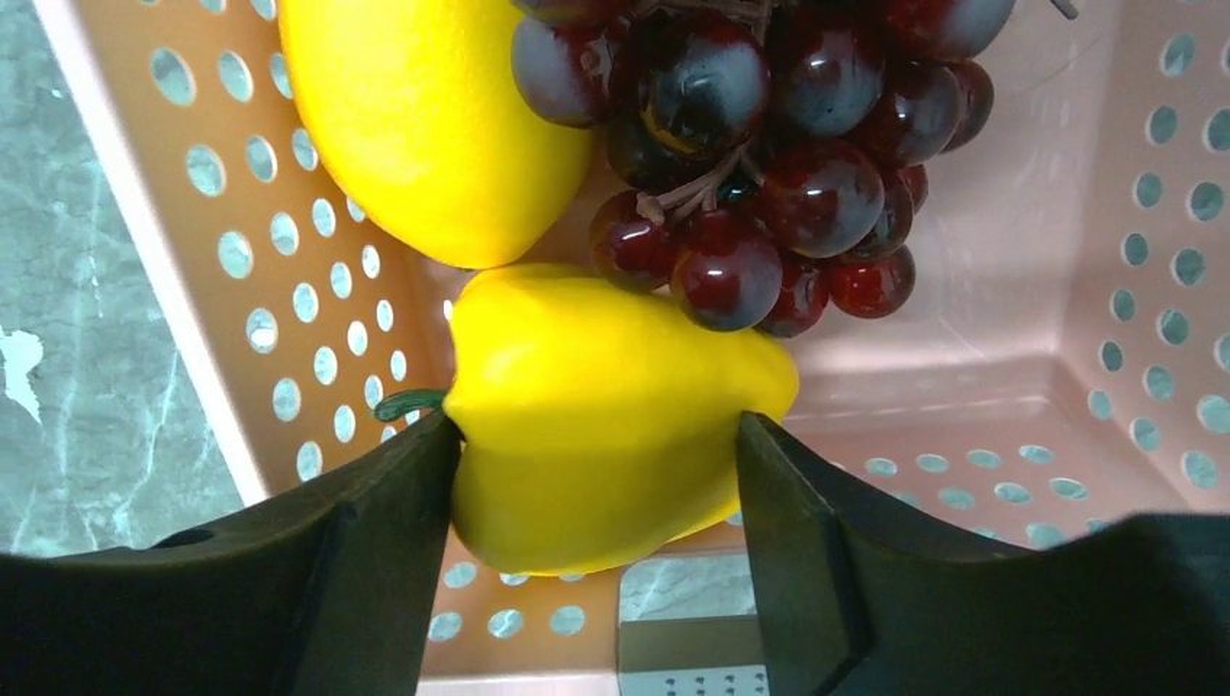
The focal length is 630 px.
Give me the width of the dark round fruit at (728, 267), please.
Answer:
Approximately 18 millimeters.
Roughly how far is the larger yellow fruit at (459, 170) from the dark round fruit at (728, 267) in the actual scene?
Answer:
Approximately 53 millimeters.
